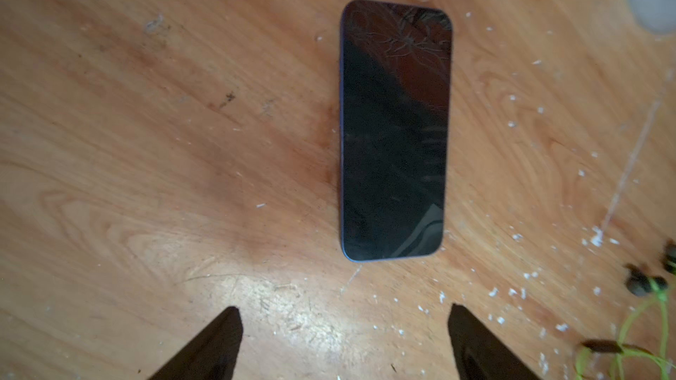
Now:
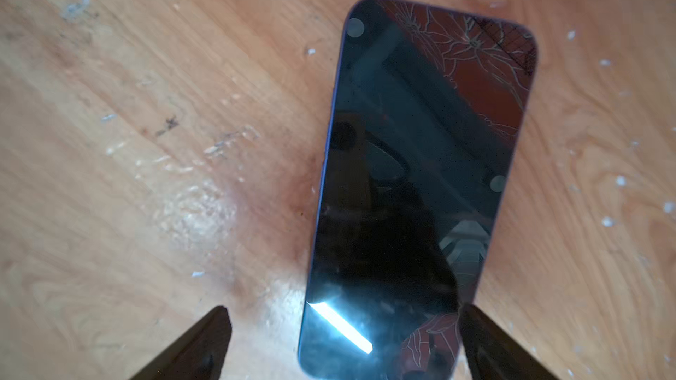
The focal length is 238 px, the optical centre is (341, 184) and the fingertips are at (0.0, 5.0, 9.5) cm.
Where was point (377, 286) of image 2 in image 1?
[387, 186]
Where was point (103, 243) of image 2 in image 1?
[186, 194]
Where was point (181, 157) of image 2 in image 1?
[239, 120]
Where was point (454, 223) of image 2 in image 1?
[425, 134]
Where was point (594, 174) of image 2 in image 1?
[498, 95]
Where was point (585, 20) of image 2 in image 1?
[473, 5]
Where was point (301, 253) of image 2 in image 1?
[331, 176]
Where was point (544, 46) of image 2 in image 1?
[455, 22]
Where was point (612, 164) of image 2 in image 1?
[506, 88]
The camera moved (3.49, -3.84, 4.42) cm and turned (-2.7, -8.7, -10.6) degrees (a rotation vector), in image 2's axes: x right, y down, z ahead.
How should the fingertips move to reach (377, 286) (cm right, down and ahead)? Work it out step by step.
Same point in image 1: (387, 186)
Lens distortion: small
With the camera's turn undone = (387, 186) rotated by (2.7, 8.7, 10.6) degrees = (426, 187)
Disparity in y = 187 - 286 = -99 px
Pixels from centre = 187 - 184 = 3 px
Depth = (focal length * move down - pixels from centre * move ahead) / disparity = (238 * (-3.84) - 3 * 4.42) / (-99) = (-913.92 - 13.26) / (-99) = -927.18 / (-99) = 9.4 cm
Right of the camera ≈ 1.4 cm
Down from the camera ≈ 3.8 cm
Offset = (right, down, depth) - fingertips = (1.4, 3.8, 9.4) - (0.0, 5.0, 9.5) = (1.4, -1.2, -0.1) cm
Between the fingers? maybe
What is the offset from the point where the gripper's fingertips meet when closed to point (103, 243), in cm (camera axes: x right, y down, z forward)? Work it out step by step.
Same point in image 1: (186, 194)
Lens distortion: small
With the camera's turn undone = (186, 194) rotated by (2.7, 8.7, 10.6) degrees = (234, 159)
Disparity in x = 234 - 103 = 131 px
Pixels from centre = 234 - 341 = -107 px
Depth = (focal length * move right - pixels from centre * move ahead) / disparity = (238 * 3.49 - (-107) * 4.42) / 131 = (830.62 - (-472.94)) / 131 = 1303.56 / 131 = 10.0 cm
Right of the camera ≈ -10.1 cm
Down from the camera ≈ 2.3 cm
Offset = (right, down, depth) - fingertips = (-10.1, 2.3, 10.0) - (0.0, 5.0, 9.5) = (-10.1, -2.7, 0.5) cm
Between the fingers? no
